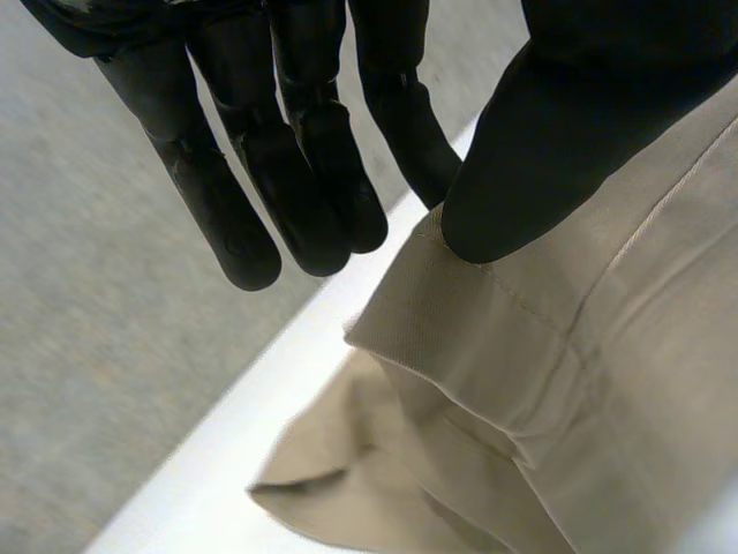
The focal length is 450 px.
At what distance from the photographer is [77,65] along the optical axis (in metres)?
0.580

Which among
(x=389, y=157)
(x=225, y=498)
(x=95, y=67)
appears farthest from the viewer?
(x=389, y=157)

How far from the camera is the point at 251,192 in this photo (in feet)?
2.257

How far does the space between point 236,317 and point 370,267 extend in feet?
0.725

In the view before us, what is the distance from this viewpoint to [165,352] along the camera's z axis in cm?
64.8

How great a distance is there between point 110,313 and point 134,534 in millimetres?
281

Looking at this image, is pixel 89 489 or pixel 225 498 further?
pixel 89 489

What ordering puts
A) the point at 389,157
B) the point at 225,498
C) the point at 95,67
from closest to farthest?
the point at 225,498, the point at 95,67, the point at 389,157

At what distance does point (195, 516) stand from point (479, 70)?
84.5 centimetres

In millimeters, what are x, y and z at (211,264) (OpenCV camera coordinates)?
(-234, -24, 667)

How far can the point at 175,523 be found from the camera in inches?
19.14

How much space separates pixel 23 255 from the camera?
568mm

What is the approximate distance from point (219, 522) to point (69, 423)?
0.320 metres

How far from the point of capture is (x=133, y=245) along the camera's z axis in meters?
0.621

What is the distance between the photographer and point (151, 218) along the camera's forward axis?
0.629 m

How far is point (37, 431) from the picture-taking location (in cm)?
58.6

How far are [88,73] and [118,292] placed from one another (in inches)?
11.42

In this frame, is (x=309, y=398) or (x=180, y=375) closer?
(x=309, y=398)

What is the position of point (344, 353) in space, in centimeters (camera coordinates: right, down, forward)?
(-2.8, 8.0, 49.8)

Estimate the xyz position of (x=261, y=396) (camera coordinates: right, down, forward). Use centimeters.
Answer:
(-13.9, 14.8, 57.9)

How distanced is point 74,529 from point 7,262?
368 mm

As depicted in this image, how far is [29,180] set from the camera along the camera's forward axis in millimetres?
566
